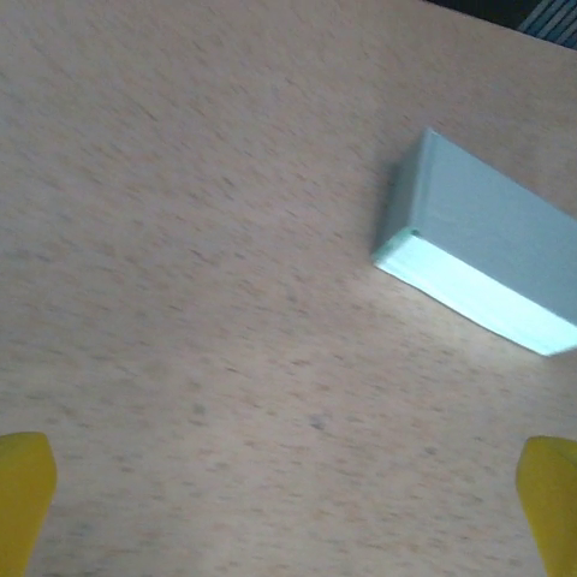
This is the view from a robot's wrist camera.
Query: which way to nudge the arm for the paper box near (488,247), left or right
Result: right
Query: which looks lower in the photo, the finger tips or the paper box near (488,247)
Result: the finger tips
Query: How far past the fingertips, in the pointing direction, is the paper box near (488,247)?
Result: ~8.4 inches
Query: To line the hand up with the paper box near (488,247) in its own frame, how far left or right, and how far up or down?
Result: 5.1 inches to the right, 1.6 inches down
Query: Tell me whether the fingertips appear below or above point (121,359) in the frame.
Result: below
